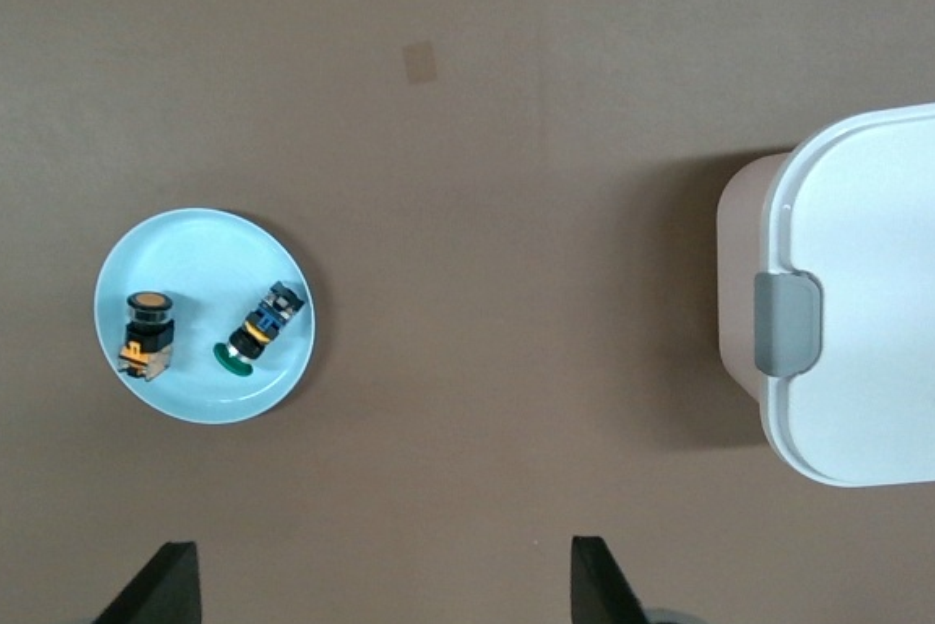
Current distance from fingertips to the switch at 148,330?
412 millimetres
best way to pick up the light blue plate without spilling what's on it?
Grip it by the rim and keep it level so the loose parts don't slide off.
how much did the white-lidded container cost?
Can't tell the price from a photo.
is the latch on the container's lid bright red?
No, the latch is grey.
